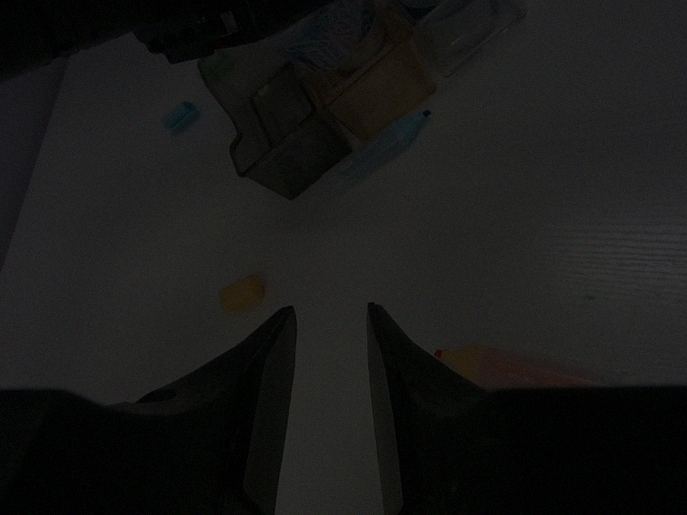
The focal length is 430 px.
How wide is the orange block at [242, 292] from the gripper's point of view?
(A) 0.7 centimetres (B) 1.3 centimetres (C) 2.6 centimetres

(C)

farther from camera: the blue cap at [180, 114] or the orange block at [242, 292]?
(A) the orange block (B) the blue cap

(B)

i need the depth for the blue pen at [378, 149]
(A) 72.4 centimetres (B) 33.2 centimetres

(B)

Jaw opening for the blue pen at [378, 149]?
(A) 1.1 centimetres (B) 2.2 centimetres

(B)

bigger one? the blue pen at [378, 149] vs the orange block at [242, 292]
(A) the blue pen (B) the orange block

(A)

